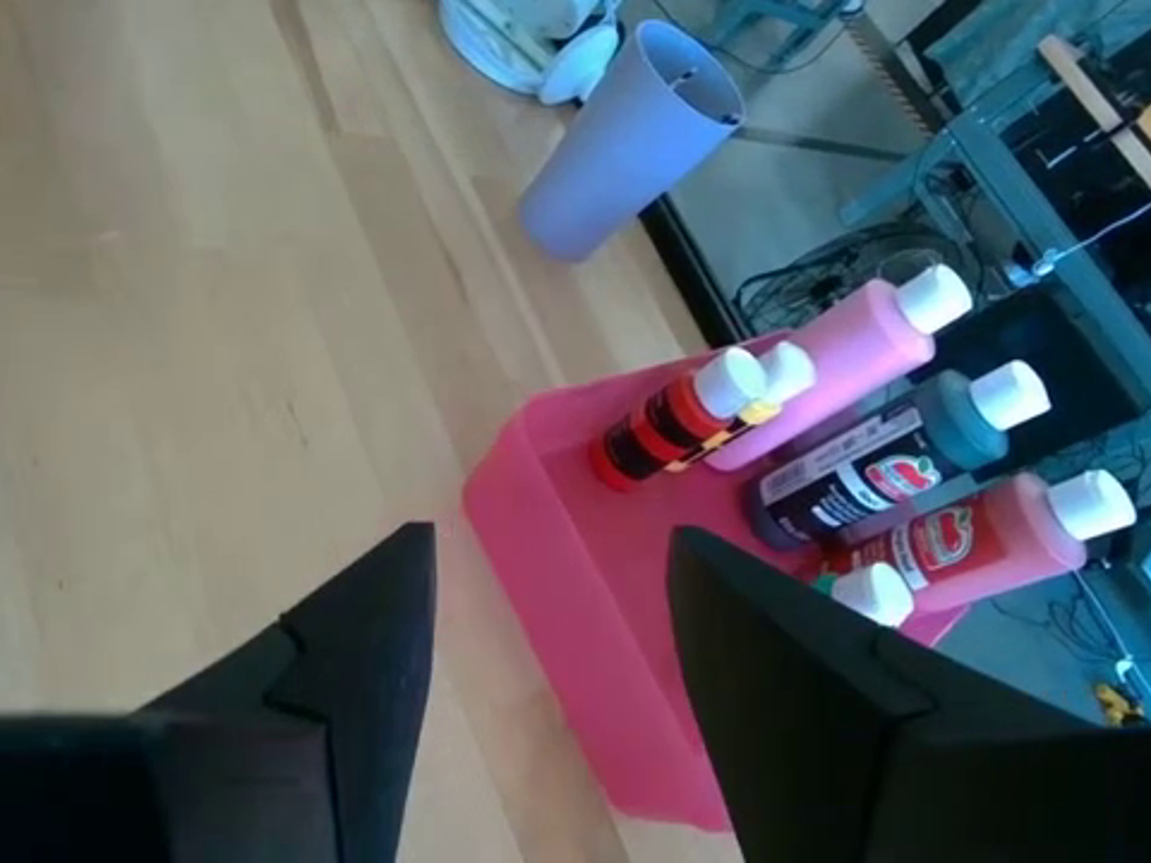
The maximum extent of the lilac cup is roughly 5.7in.
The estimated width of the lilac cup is 2.5in.
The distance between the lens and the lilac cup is 16.7in.
